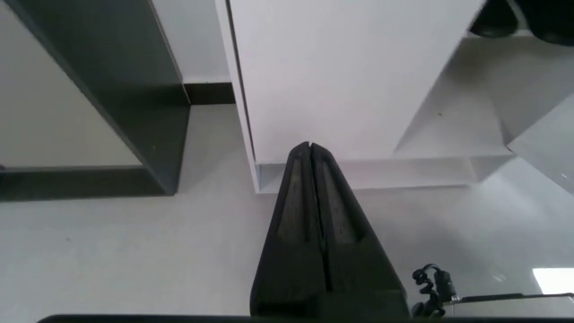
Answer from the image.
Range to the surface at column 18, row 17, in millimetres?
The depth is 254 millimetres.
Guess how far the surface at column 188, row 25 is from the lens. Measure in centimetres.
Close to 54.2 centimetres.
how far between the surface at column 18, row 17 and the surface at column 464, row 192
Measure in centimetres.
That's roughly 71.3 centimetres.
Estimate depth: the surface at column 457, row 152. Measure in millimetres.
Depth: 490 millimetres.
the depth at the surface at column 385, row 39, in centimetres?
Approximately 28.9 centimetres.
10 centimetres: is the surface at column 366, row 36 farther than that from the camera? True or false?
true
